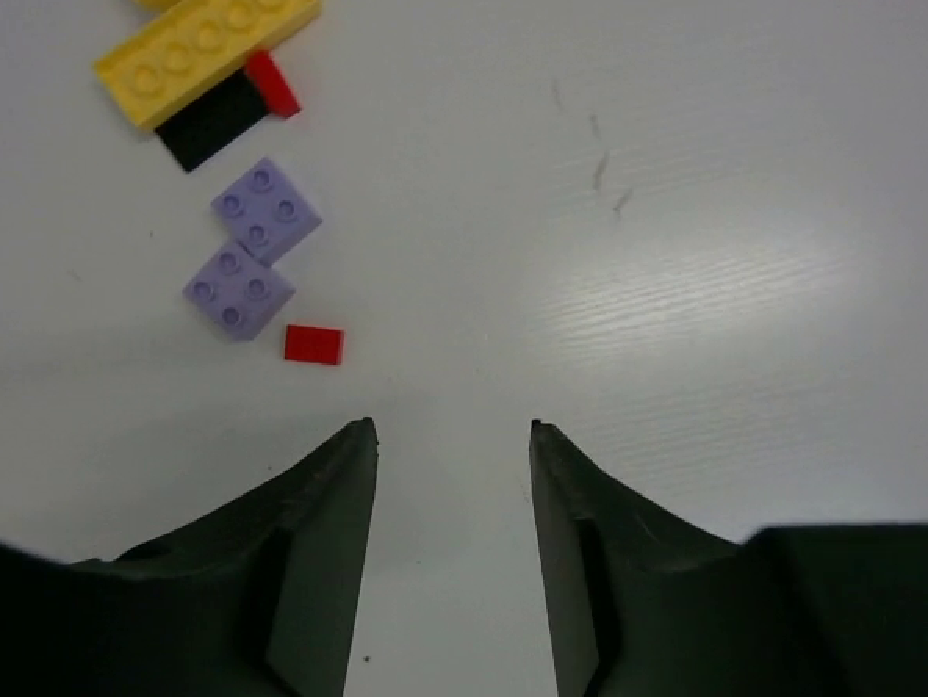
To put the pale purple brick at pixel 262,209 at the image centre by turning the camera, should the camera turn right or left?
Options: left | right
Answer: left
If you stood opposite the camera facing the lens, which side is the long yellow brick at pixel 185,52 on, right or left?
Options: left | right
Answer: right
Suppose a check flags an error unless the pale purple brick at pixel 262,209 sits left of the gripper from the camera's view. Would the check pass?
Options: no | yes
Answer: yes
